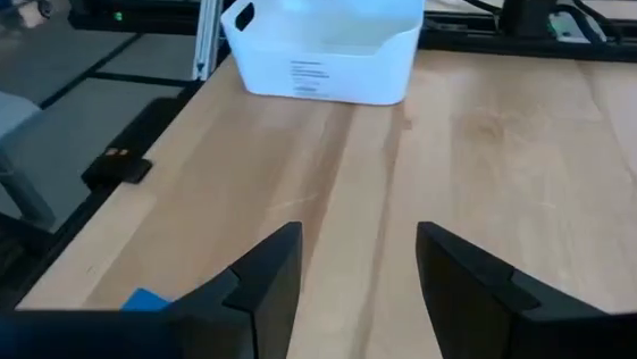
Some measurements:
From where the picture was taken, the spot at pixel (342, 55) is about 0.341 m away.
As the crow flies, the spot at pixel (271, 31) to the spot at pixel (201, 235) is 0.274 m.
Between the spot at pixel (122, 184) and the spot at pixel (201, 235), the one that lies farther from the camera is the spot at pixel (122, 184).
Given the spot at pixel (487, 178) and the spot at pixel (176, 138), the farther one from the lens is the spot at pixel (176, 138).
